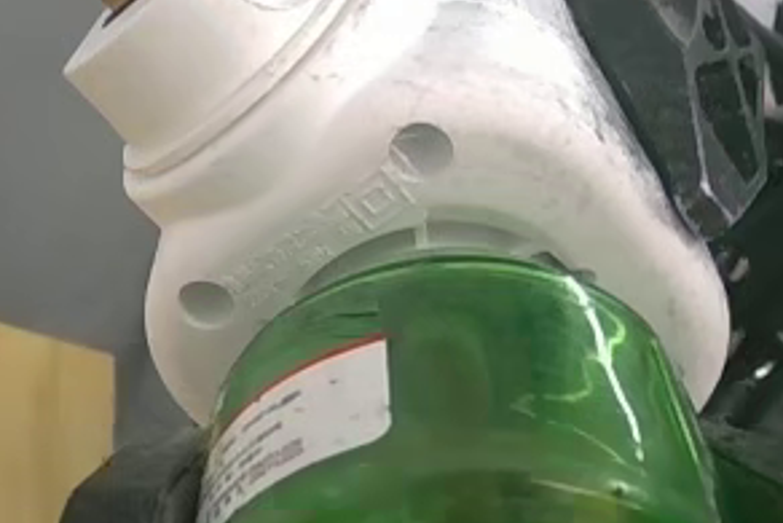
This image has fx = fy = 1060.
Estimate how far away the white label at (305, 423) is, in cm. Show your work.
True size ≈ 1.6 cm
Endpoints: (205, 484), (386, 374)
Apparent size = √((386 − 205)² + (484 − 374)²) = 212 px
Distance = focal length × true size ÷ apparent size = 1060 × 1.6 ÷ 212 = 8.0 cm
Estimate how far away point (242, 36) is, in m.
0.095
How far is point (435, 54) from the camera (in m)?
0.095
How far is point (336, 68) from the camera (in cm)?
9.5
